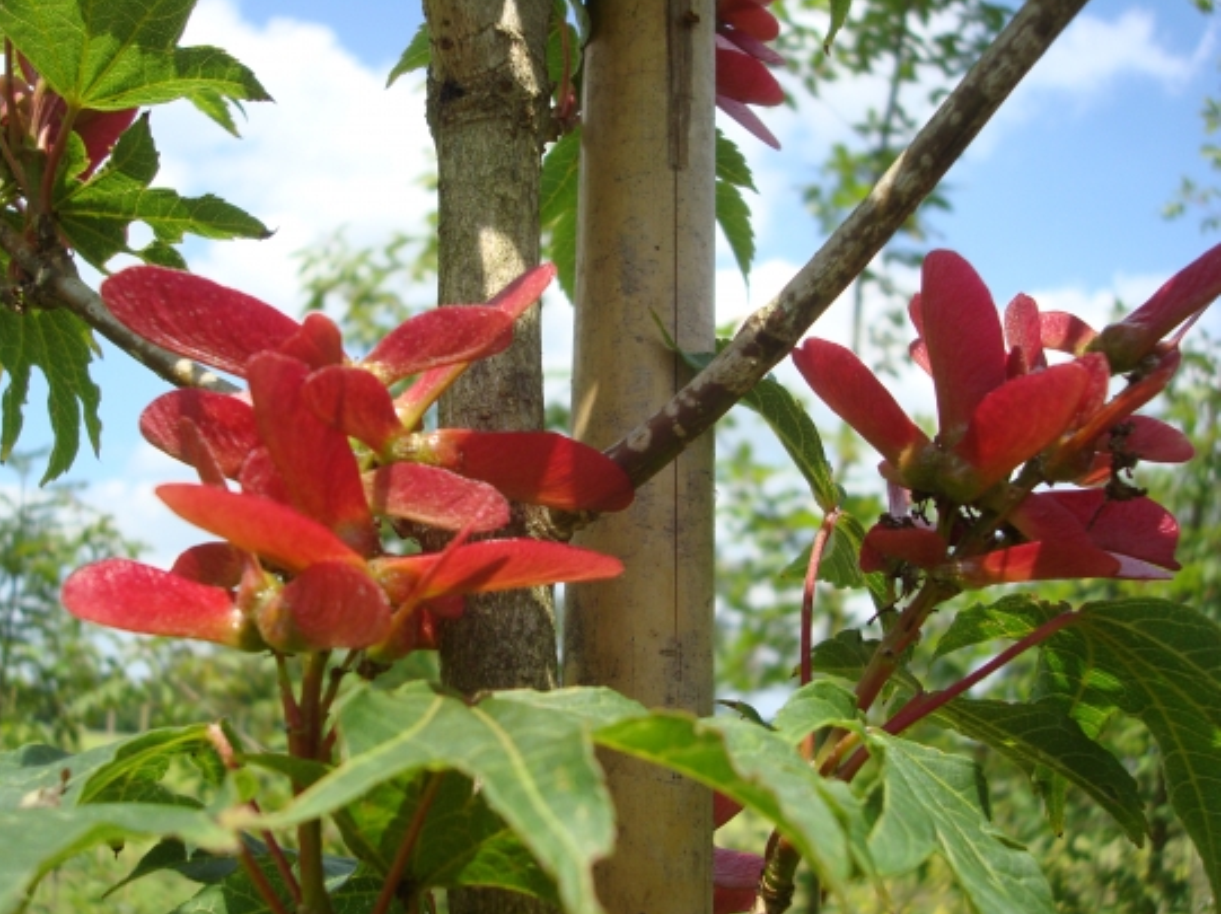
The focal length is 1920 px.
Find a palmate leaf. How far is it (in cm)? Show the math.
Location: (569, 781)
Endpoints: (249, 822), (858, 804)
Size in the image = √((858 − 249)² + (822 − 804)²) = 609 px
Actual size ≈ 5.1 cm
Distance from the camera = focal length × actual size / size in the image = 1920 × 5.1 / 609 = 16.1 cm
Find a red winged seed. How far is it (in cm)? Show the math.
Location: (493, 567)
Endpoints: (373, 574), (617, 560)
Size in the image = √((617 − 373)² + (574 − 560)²) = 244 px
Actual size ≈ 2.3 cm
Distance from the camera = focal length × actual size / size in the image = 1920 × 2.3 / 244 = 18.1 cm
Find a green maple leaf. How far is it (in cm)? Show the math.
Location: (138, 201)
Endpoints: (57, 190), (269, 231)
Size in the image = √((269 − 57)² + (231 − 190)²) = 216 px
Actual size ≈ 3.0 cm
Distance from the camera = focal length × actual size / size in the image = 1920 × 3.0 / 216 = 26.7 cm
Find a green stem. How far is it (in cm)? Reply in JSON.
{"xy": [314, 838], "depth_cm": 18.5}
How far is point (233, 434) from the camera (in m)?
0.192
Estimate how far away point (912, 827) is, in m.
0.182
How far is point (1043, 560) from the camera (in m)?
0.204
